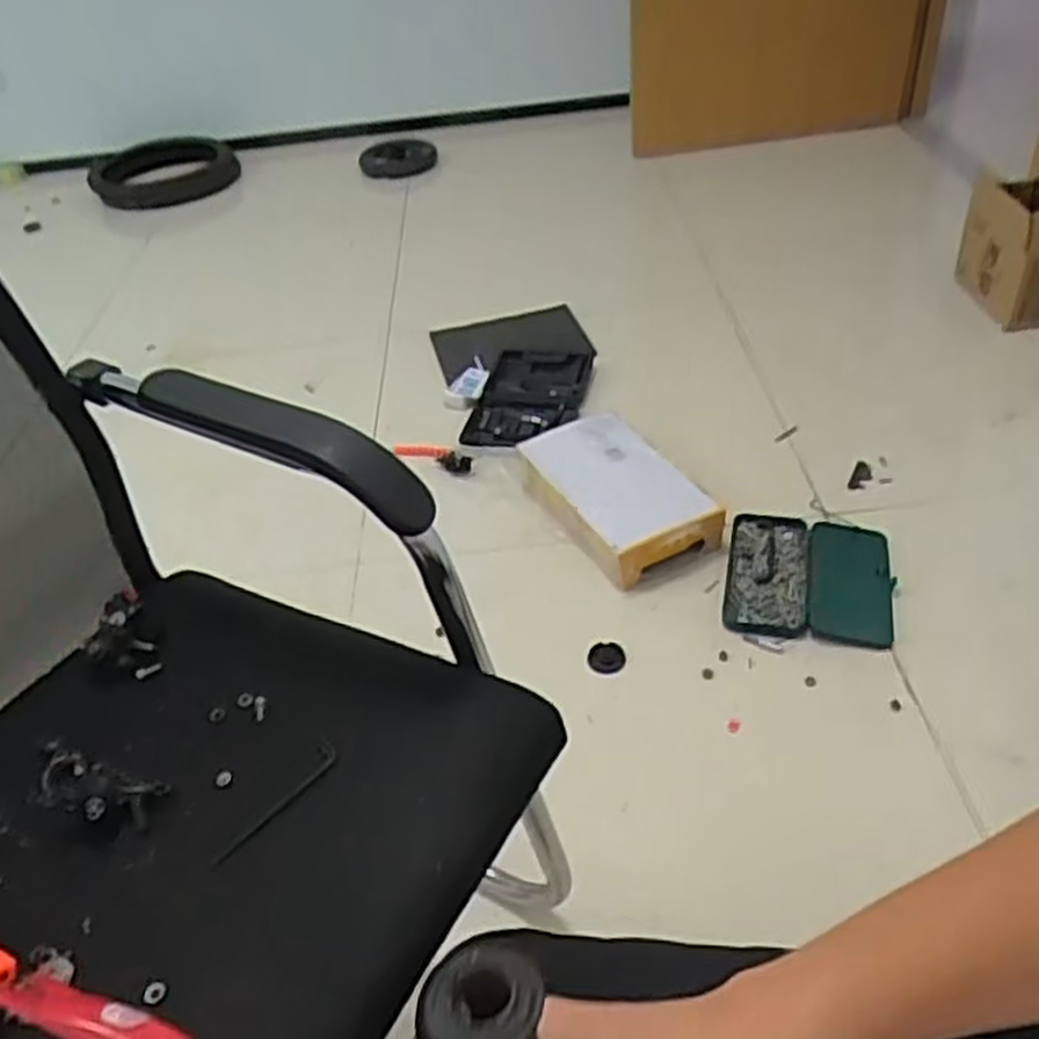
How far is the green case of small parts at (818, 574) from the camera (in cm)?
140.1
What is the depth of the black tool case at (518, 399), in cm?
182.1
